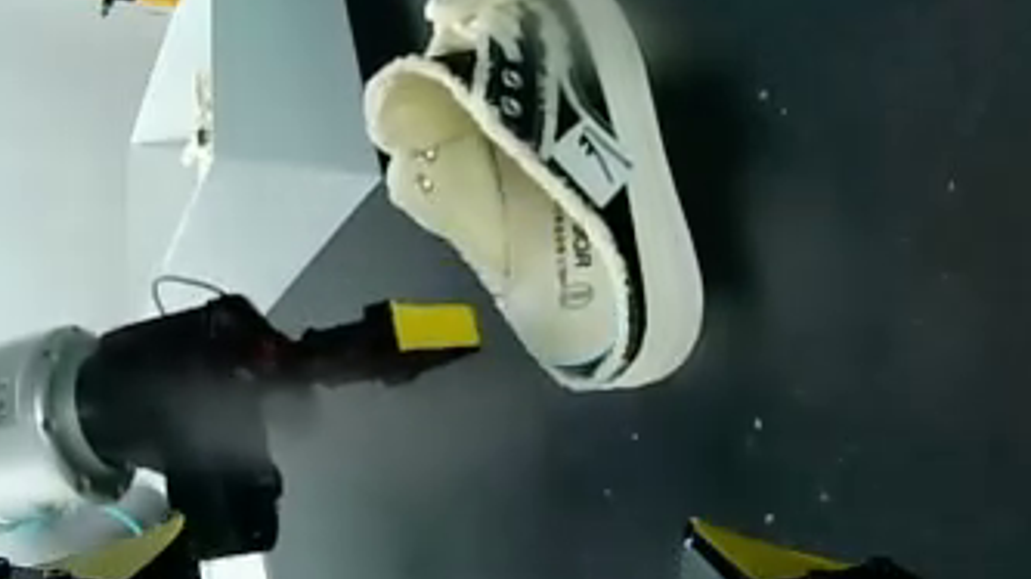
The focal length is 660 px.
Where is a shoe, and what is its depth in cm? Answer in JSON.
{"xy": [518, 131], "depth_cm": 25.7}
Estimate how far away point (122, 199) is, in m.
1.601
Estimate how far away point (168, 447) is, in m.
0.267
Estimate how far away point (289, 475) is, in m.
0.669
